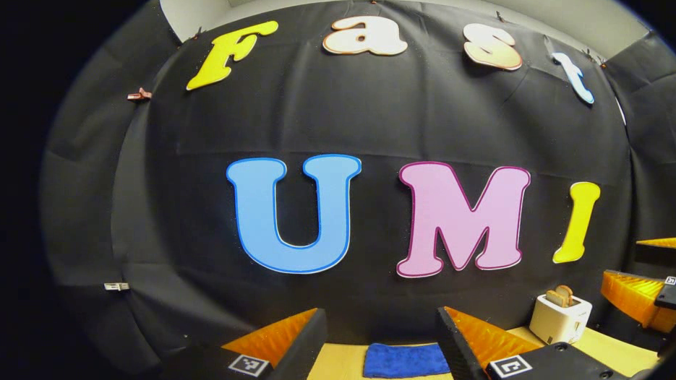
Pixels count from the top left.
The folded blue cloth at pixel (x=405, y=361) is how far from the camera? 45.0 cm from the camera.
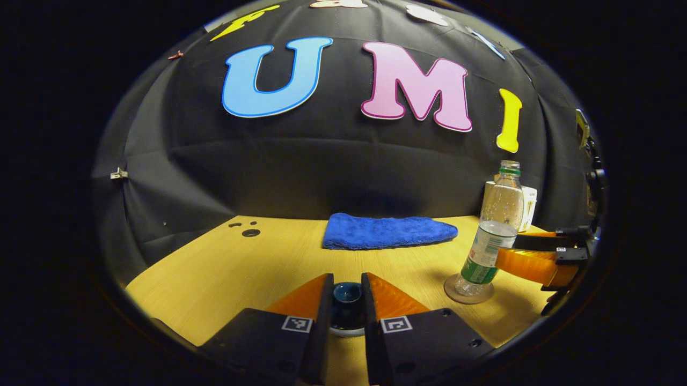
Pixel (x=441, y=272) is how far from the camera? 25.0 cm from the camera.
